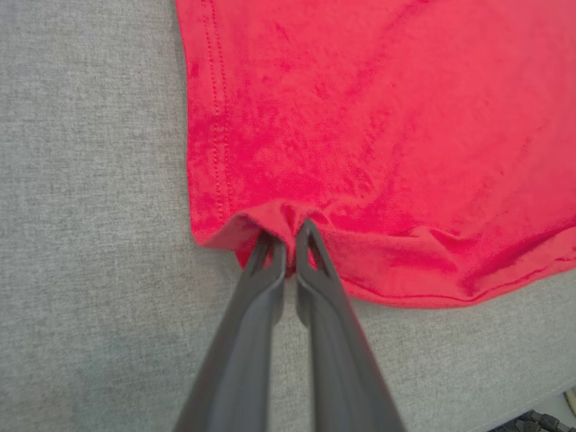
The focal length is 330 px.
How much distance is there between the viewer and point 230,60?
150mm

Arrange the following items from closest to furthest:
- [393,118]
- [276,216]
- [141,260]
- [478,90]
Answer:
[276,216]
[141,260]
[393,118]
[478,90]

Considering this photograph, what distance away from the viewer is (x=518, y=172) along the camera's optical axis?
0.692 ft

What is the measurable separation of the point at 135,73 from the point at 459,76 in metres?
0.19

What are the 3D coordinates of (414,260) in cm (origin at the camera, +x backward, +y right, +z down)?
(-17.1, 6.6, 2.3)

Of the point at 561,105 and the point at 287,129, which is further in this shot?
the point at 561,105

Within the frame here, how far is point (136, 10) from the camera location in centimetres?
15.0

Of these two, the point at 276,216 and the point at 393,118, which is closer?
the point at 276,216

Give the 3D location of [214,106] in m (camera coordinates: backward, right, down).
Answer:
(-0.141, -0.032, -0.048)

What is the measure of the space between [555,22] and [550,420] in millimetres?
478

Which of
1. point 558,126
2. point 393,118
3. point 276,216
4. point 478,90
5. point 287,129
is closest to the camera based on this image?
point 276,216

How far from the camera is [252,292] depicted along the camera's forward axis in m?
0.07

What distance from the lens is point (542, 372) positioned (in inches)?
7.91

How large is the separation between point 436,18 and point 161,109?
193 millimetres

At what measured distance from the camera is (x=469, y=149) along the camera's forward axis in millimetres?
197

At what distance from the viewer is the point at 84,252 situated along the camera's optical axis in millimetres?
122

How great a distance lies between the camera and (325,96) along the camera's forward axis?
0.17m

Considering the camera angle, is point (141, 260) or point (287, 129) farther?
point (287, 129)

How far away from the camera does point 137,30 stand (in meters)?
0.15

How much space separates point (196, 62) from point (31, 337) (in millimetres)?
127

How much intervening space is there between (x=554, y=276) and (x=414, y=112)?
0.464 feet

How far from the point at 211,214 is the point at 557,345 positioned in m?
0.23

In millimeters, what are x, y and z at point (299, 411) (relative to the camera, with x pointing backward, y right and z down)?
(-141, 5, 85)
